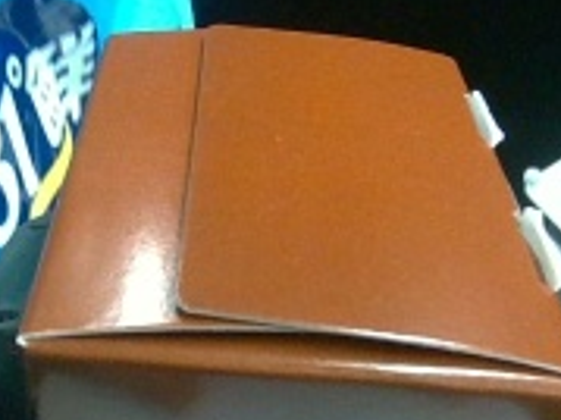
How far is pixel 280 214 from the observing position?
0.079 m

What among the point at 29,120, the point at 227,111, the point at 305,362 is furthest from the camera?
the point at 29,120

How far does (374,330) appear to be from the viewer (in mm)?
68

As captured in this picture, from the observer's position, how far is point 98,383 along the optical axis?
0.065m

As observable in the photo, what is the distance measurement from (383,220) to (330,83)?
32 mm

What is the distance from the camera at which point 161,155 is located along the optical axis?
0.087 meters

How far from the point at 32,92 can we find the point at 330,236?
101mm

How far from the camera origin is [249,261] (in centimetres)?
7.2

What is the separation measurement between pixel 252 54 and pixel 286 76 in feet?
0.033

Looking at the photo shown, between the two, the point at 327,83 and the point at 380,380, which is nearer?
the point at 380,380

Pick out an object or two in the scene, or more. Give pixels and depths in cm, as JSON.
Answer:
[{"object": "carton", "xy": [311, 208], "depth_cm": 8.1}]

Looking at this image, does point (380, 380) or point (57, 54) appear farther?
point (57, 54)

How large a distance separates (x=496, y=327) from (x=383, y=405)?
0.046 ft

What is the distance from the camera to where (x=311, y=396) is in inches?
2.64

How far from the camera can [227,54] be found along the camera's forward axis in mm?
111

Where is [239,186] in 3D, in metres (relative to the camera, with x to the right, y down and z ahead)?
(-0.005, -0.003, 0.082)

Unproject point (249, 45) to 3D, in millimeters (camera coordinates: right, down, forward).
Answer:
(-6, -28, 117)

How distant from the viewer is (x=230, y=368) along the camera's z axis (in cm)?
6.5
